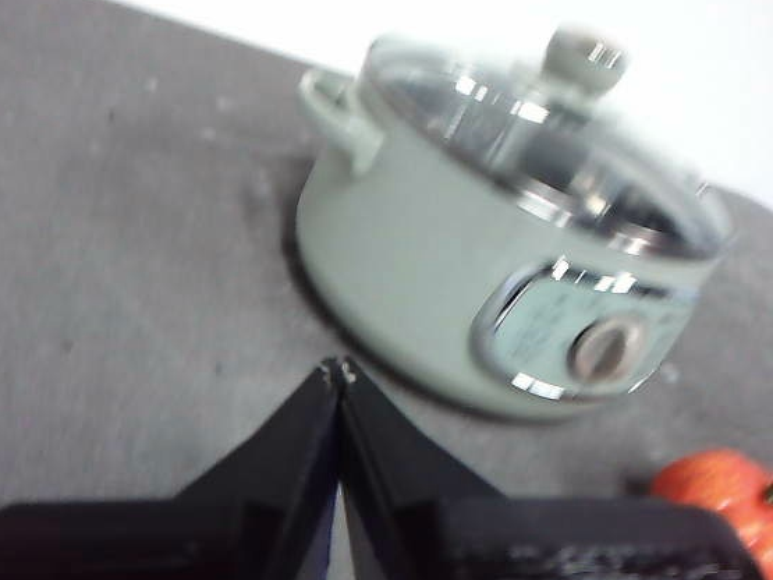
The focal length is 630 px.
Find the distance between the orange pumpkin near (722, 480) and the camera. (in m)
Estimated at 0.331 m.
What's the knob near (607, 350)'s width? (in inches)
1.4 in or so.
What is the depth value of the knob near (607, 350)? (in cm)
About 31.1 cm.
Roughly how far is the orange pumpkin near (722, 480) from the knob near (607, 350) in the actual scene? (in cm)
10.0 cm
